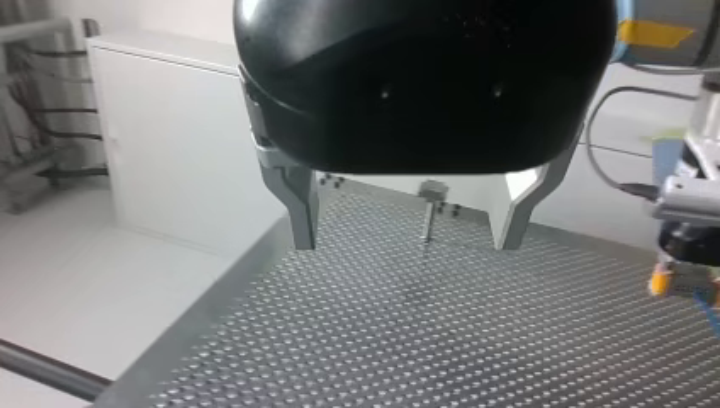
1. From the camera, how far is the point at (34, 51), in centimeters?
216.8
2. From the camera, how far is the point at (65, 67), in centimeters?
216.5
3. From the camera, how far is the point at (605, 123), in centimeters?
147.3
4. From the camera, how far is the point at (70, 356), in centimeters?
158.7
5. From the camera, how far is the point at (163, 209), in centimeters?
210.4
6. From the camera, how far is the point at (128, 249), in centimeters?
209.1
